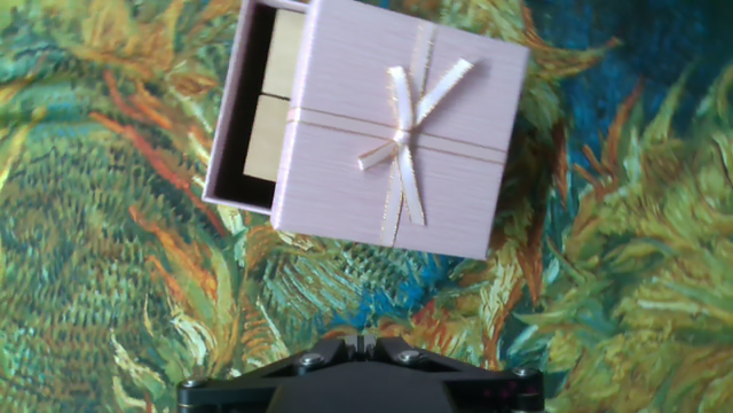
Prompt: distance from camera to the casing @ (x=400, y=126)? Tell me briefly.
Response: Estimated at 33 cm.

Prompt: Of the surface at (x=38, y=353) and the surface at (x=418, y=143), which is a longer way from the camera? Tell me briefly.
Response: The surface at (x=38, y=353) is the more distant one.

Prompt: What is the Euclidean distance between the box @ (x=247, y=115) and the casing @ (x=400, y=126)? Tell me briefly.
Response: Approximately 11 cm.

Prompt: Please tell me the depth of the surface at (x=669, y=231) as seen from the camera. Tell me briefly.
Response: I'd say 41 cm.

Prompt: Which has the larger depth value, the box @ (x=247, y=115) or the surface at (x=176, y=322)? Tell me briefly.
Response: That would be the surface at (x=176, y=322).

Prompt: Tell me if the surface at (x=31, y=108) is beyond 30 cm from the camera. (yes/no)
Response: Yes.

